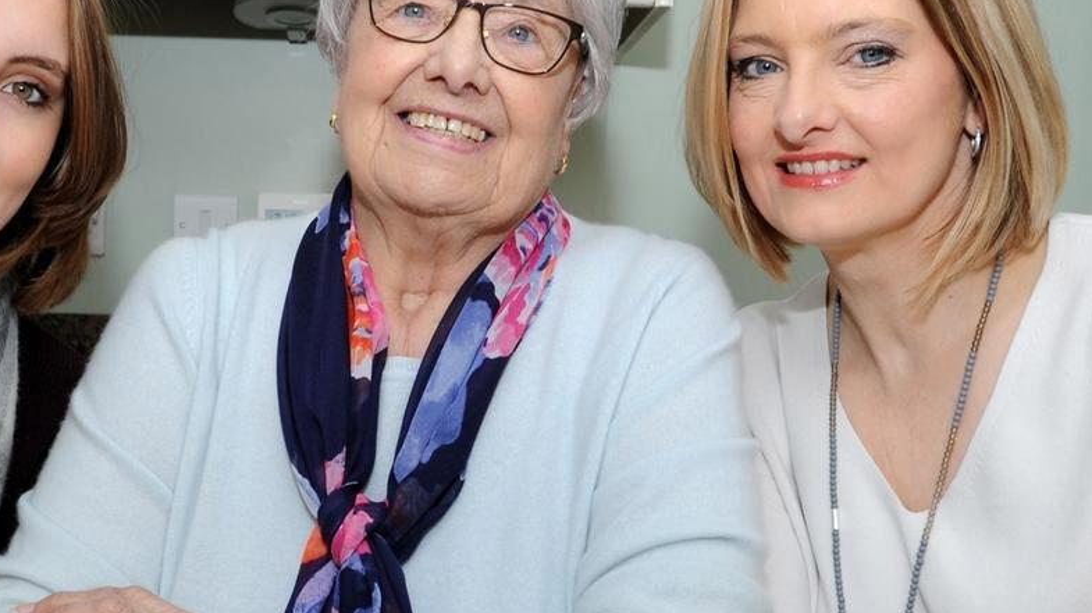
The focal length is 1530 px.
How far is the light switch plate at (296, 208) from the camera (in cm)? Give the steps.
Opposite edges: (256, 203), (326, 203)
True size ≈ 10.4 cm
Apparent size = 326 − 256 = 70 px
Depth = focal length × true size ÷ apparent size = 1530 × 10.4 ÷ 70 = 227.3 cm
